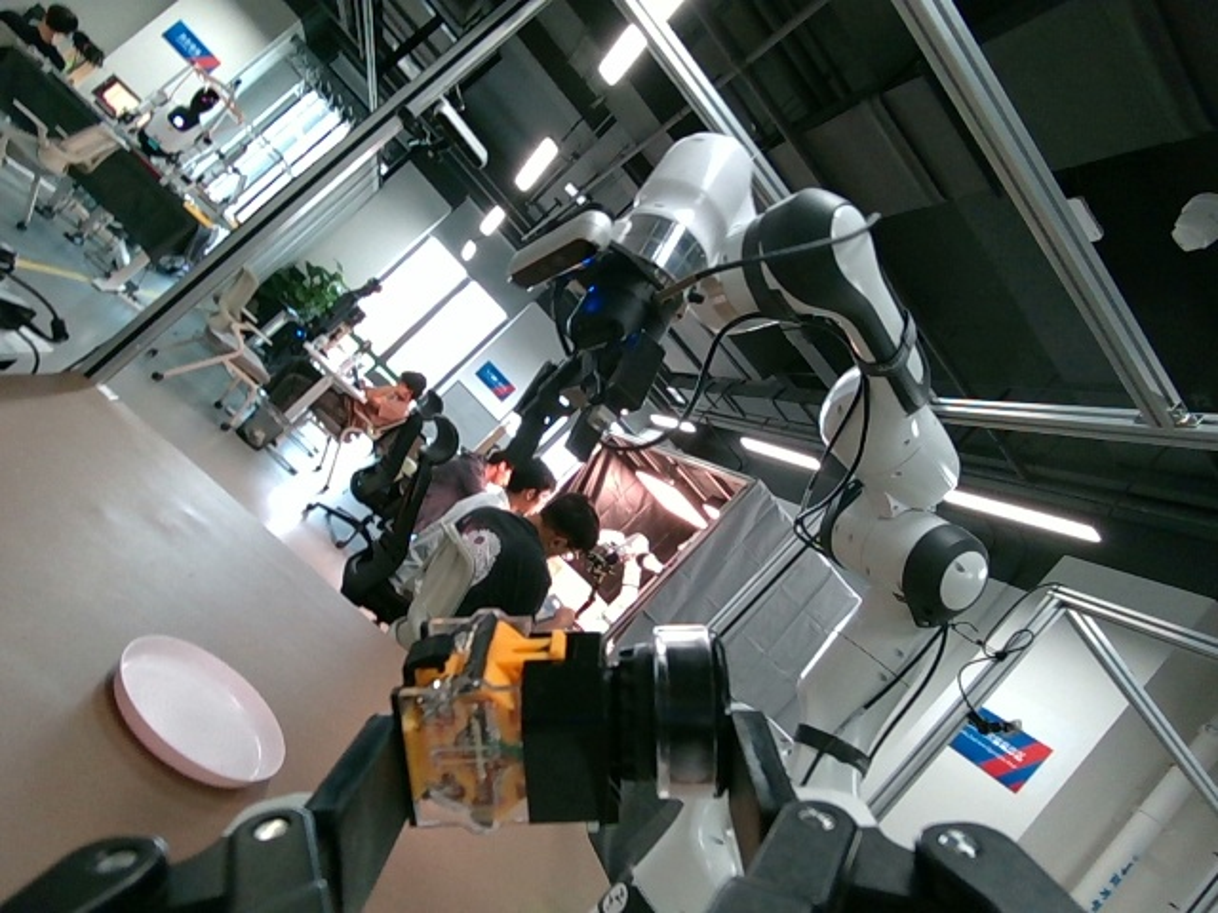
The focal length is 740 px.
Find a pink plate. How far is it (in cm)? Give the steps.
Location: (196, 710)
Endpoints: (120, 657), (275, 774)
Span in the image = sqrt((275 - 120)^2 + (774 - 657)^2) = 194 px
Actual span ≈ 18.2 cm
Depth = focal length * actual span / span in the image = 740 * 18.2 / 194 = 69.4 cm
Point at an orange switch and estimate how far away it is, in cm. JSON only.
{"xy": [499, 727], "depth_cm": 14.6}
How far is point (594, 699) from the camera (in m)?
0.147
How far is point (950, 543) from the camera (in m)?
0.695
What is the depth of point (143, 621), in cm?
78.6
